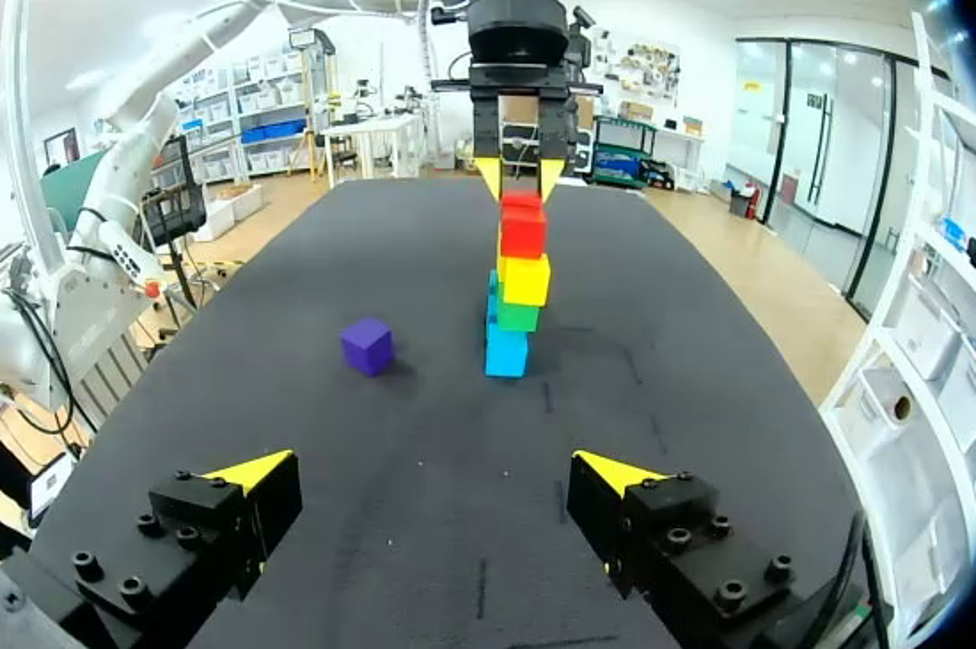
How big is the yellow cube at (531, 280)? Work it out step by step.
Actual size ≈ 3.4 cm
Edges: (501, 280), (549, 280)
Size in pixels = 549 − 501 = 48 px
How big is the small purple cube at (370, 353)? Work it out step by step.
Actual size ≈ 4.6 cm
Edges: (362, 319), (375, 374)
Size in pixels = √((375 − 362)² + (374 − 319)²) = 57 px
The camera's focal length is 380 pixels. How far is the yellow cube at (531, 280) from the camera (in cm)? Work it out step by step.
Distance = focal length × actual size / size in pixels = 380 × 3.4 / 48 = 26.9 cm
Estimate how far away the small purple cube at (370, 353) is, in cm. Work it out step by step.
Distance = focal length × actual size / size in pixels = 380 × 4.6 / 57 = 30.7 cm
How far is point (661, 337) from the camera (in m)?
0.329
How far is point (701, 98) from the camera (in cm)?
341.6
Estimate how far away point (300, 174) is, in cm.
415.2
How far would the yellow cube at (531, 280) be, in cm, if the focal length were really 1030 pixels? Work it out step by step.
Distance = focal length × actual size / size in pixels = 1030 × 3.4 / 48 = 73.0 cm
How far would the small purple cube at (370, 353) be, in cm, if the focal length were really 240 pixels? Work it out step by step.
Distance = focal length × actual size / size in pixels = 240 × 4.6 / 57 = 19.4 cm
